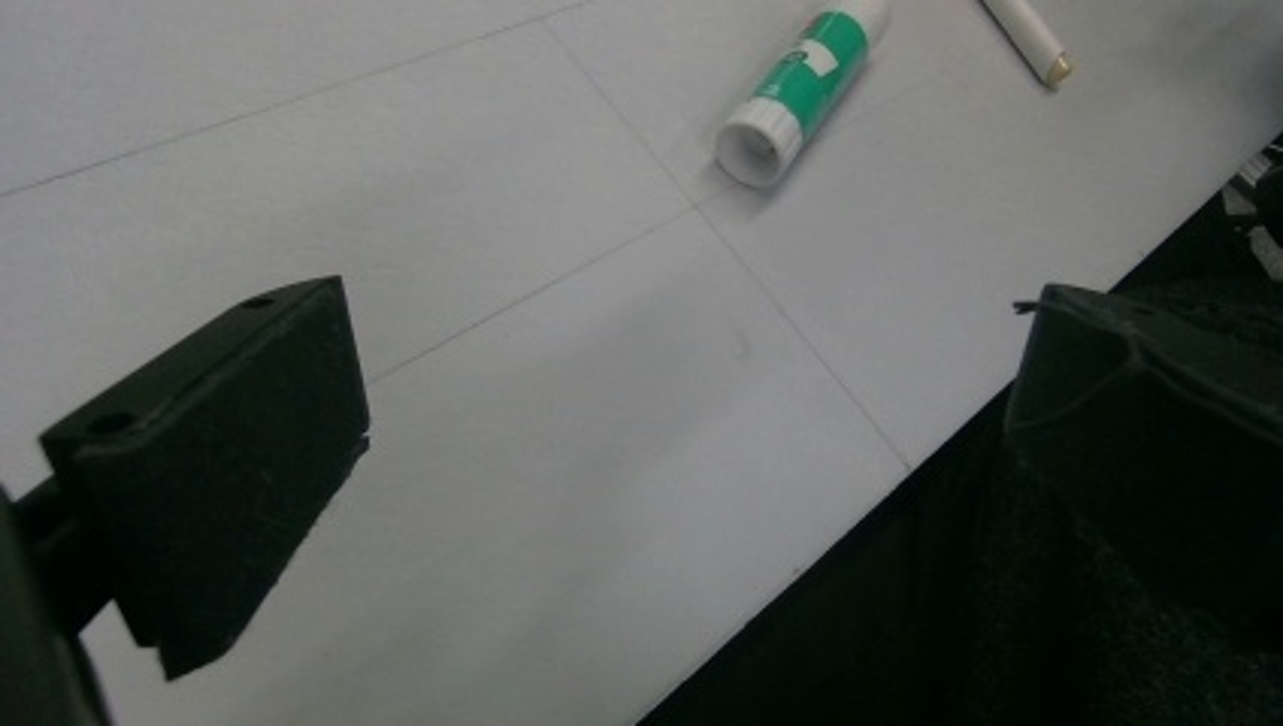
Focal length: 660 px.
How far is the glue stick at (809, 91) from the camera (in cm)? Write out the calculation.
Physical span ≈ 2.5 cm
Edges: (774, 65), (833, 108)
Apparent span = √((833 - 774)² + (108 - 65)²) = 73 px
Depth = focal length · physical span / apparent span = 660 · 2.5 / 73 = 22.6 cm
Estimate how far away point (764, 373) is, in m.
0.198
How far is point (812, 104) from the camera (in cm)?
21.6
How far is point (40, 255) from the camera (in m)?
0.163
